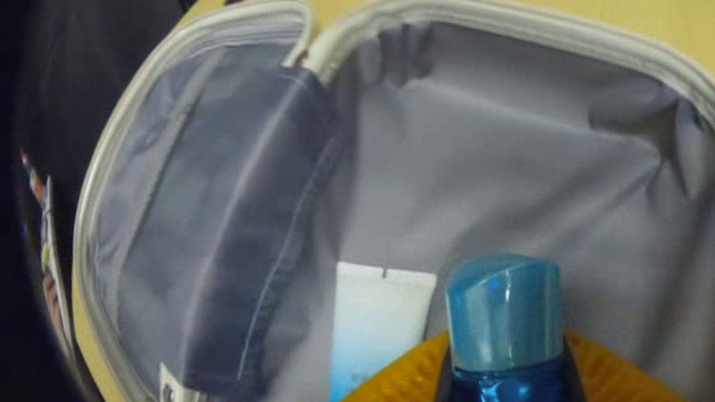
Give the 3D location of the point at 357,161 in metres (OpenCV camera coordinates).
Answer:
(0.000, -0.028, 0.262)

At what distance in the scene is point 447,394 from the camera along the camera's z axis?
0.105m

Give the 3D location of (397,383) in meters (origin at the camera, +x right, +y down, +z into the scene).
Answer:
(0.007, 0.064, 0.114)

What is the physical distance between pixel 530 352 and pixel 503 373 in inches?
0.43

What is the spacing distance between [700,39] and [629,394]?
31.6 cm

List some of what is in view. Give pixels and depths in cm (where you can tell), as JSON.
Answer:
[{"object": "blue bottle", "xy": [505, 383], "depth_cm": 10.5}, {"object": "white tube", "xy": [375, 318]}]

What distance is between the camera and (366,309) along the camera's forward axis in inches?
8.96

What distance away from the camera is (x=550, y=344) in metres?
0.109

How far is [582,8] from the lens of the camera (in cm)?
25.8

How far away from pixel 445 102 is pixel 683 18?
0.760 ft

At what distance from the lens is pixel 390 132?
260 millimetres

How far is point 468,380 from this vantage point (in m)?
0.111

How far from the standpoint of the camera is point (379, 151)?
26.0 centimetres

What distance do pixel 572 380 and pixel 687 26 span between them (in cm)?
32.7

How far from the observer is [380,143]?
26.1 cm
